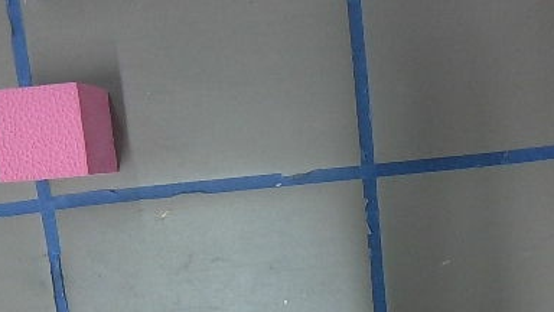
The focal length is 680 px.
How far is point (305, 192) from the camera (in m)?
0.50
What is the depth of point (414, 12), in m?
0.48
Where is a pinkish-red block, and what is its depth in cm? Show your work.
Position in the image: (54, 127)
Edge pixels: (47, 86), (55, 178)
Apparent span = √((55 − 47)² + (178 − 86)²) = 92 px
True span ≈ 5.8 cm
Depth = focal length × true span ÷ apparent span = 680 × 5.8 ÷ 92 = 42.9 cm
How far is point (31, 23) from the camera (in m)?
0.48
